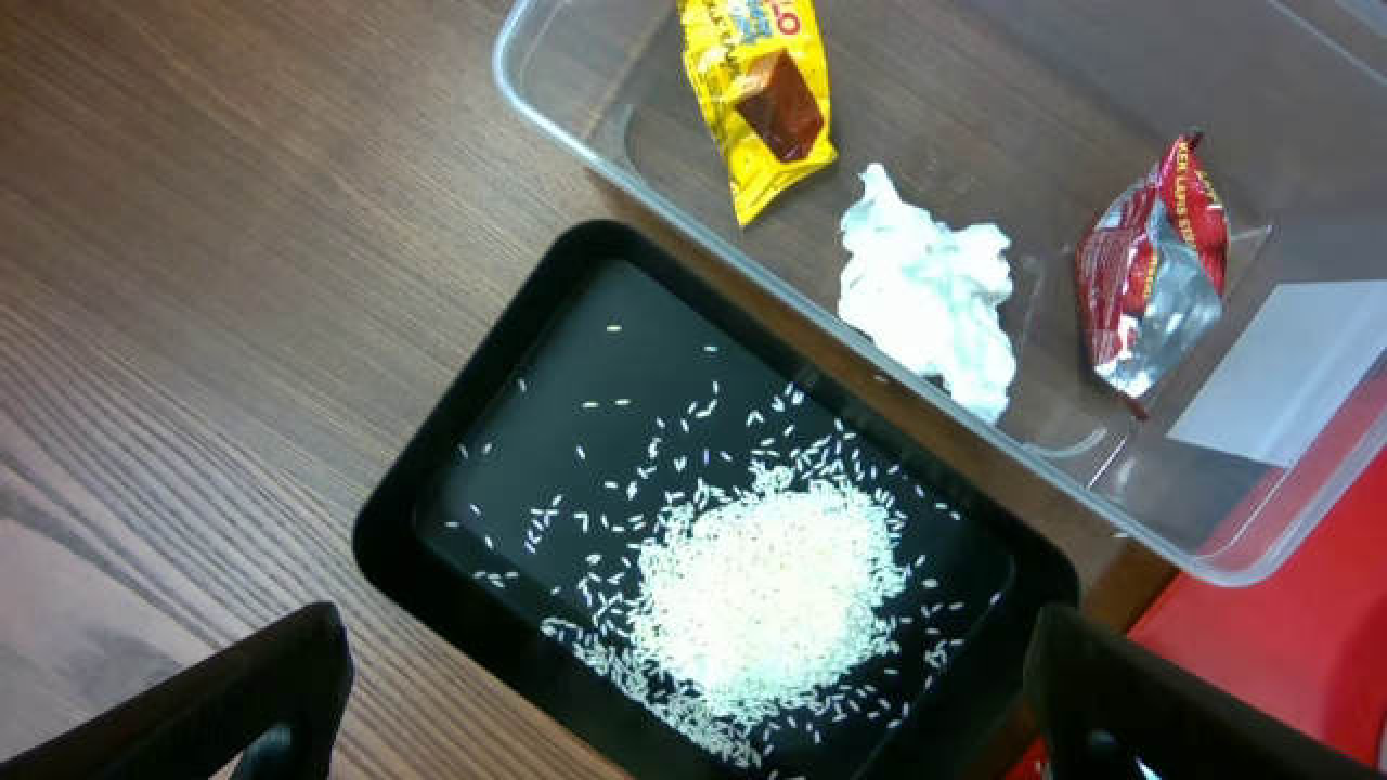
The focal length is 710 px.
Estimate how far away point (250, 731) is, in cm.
7.5
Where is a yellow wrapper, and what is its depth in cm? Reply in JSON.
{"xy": [757, 87], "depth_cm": 28.1}
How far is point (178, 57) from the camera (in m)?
0.333
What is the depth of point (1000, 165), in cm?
32.7
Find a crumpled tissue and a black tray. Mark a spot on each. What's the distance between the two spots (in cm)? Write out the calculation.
Crumpled tissue: at (932, 282), depth: about 29.5 cm
Black tray: at (434, 469), depth: about 33.2 cm
Offset across the image: about 23.8 cm
Depth offset = 33.2 - 29.5 = 3.7 cm
Straight-line distance = sqrt(offset across the image^2 + depth offset^2) = sqrt(23.8^2 + 3.7^2) = 24.1 cm
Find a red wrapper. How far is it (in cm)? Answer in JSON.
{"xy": [1147, 274], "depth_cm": 27.9}
